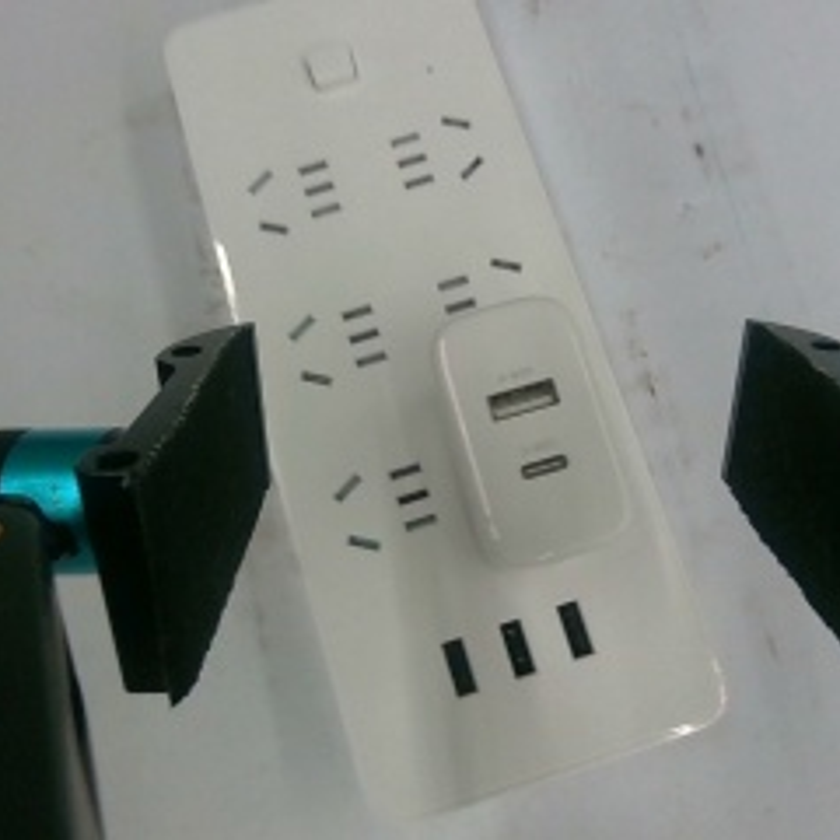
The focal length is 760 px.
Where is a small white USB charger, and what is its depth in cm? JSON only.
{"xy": [526, 428], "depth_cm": 18.2}
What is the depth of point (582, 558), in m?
0.176
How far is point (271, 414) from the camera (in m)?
0.186
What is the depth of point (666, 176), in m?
0.227
